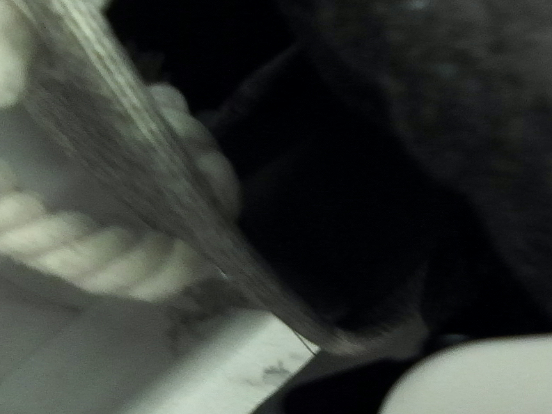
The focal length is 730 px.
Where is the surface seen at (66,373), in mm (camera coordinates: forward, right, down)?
(320, -90, 72)

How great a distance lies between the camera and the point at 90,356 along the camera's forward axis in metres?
0.322

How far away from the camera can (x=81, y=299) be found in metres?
0.300

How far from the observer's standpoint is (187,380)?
0.374 meters

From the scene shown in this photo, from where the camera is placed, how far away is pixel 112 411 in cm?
35.3

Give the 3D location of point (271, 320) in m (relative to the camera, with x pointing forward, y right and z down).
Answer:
(0.384, -0.002, 0.059)

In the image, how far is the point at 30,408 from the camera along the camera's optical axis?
1.048ft

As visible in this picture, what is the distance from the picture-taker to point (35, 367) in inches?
12.07

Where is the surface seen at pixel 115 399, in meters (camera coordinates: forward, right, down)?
(0.348, -0.075, 0.090)

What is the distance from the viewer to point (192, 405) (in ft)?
1.277

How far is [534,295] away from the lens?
10.8cm

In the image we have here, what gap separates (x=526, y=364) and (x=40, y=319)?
24.8 centimetres

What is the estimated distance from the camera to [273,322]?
1.269 feet
